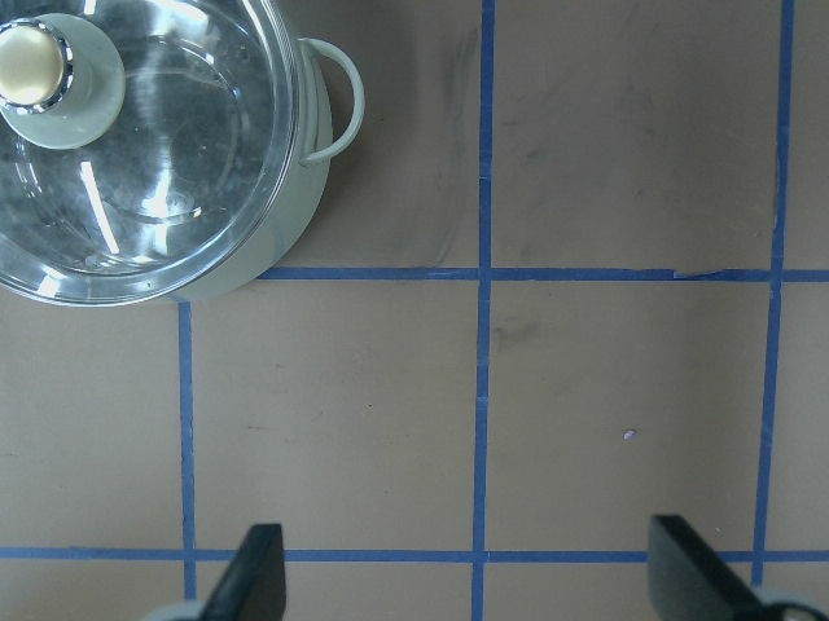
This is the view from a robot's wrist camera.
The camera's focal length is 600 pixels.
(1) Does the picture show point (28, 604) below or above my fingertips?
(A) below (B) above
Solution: (A)
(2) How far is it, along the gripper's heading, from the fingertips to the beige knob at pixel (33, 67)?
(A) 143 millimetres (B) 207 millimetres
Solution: (A)
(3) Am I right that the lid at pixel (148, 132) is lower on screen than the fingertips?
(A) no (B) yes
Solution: (A)
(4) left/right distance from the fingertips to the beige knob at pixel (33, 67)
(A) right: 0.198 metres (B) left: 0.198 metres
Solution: (B)
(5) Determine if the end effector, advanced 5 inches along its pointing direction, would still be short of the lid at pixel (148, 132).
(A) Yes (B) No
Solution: (A)
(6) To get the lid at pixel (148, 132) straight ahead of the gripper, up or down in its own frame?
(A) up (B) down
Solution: (A)
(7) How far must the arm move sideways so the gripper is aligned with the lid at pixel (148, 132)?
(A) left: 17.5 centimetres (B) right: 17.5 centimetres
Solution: (A)
